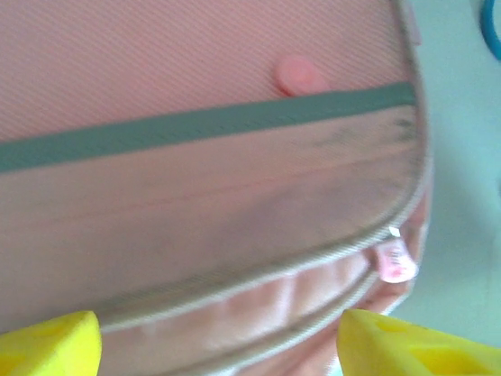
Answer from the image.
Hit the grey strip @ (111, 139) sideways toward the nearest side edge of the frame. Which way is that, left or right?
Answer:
left
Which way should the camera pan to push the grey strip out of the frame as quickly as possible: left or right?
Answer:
right
